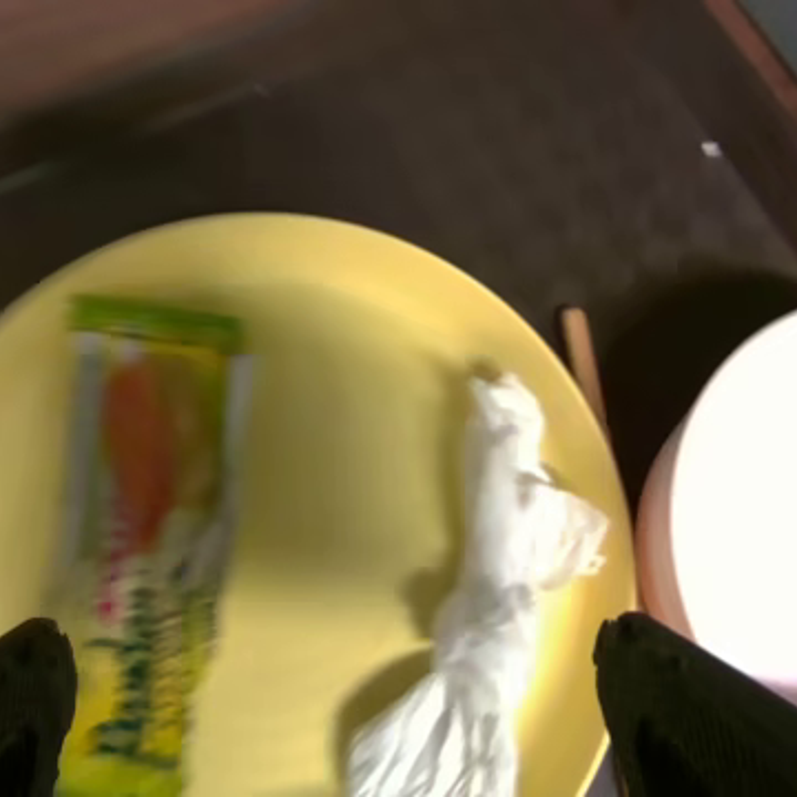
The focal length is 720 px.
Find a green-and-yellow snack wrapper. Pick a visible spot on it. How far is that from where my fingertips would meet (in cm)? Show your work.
Where the fingertips would meet: pixel (321, 654), depth ~ 9.5 cm
Green-and-yellow snack wrapper: pixel (147, 554), depth ~ 18.5 cm
Forward = object depth - fingertip depth = 18.5 - 9.5 = 9.0 cm
Right of the fingertips ~ -4.6 cm
Down from the fingertips ~ 0.6 cm
Total distance = sqrt(forward**2 + right**2 + down**2) = sqrt(9.0**2 + (-4.6)**2 + 0.6**2) = 10.1 cm
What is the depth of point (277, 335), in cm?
21.1
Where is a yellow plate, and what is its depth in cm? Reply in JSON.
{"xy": [324, 335], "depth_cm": 21.0}
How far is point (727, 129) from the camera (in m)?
0.234
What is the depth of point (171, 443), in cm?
19.1
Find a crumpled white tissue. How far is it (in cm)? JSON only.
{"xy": [501, 574], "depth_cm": 17.3}
